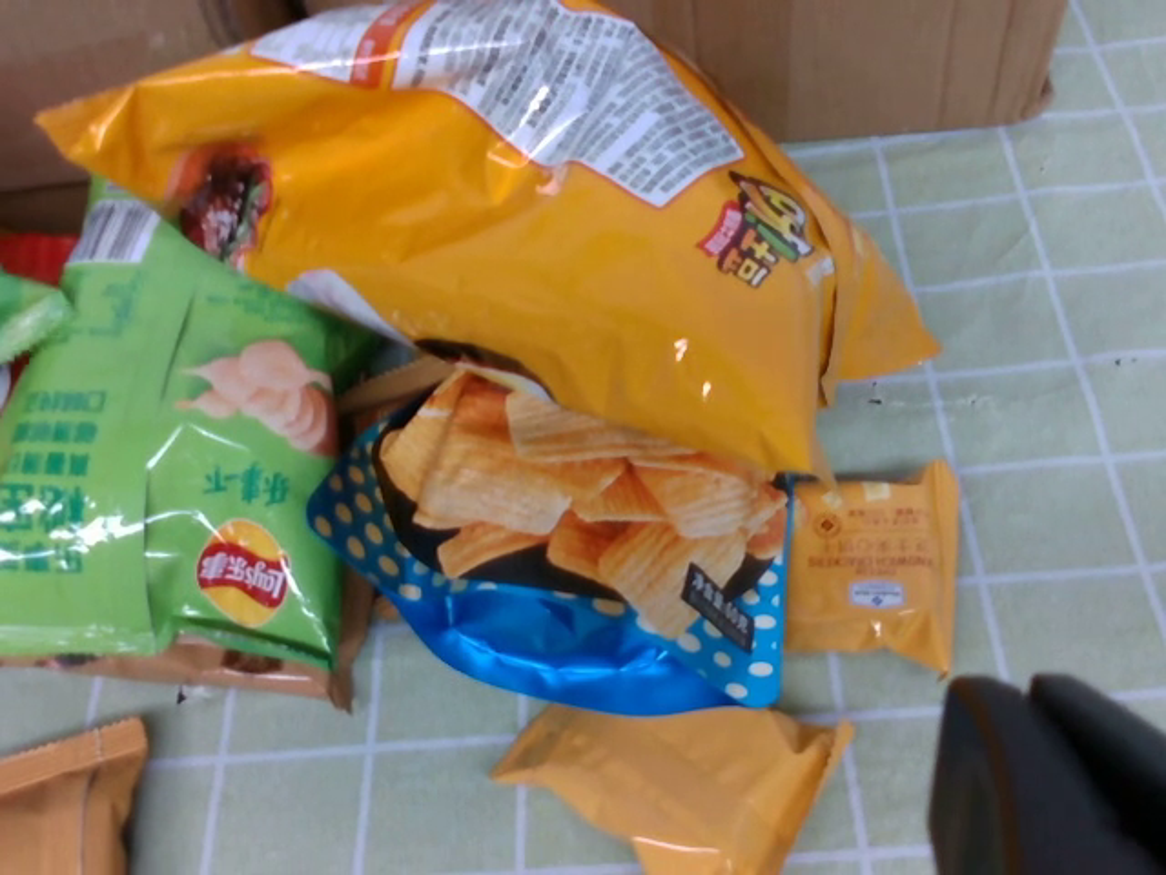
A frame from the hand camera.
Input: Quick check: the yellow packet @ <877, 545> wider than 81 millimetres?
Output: Nope
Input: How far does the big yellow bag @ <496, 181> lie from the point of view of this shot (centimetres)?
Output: Around 28.2 centimetres
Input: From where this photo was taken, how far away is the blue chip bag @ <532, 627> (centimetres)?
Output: Around 30.1 centimetres
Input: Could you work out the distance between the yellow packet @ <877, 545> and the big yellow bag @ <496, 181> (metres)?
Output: Around 0.150 metres
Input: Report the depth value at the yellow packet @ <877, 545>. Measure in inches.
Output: Around 12.7 inches
